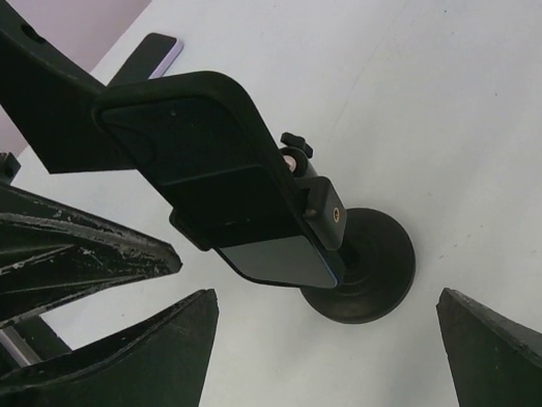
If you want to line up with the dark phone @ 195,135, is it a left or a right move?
left
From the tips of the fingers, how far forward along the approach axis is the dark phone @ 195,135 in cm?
5.9 cm
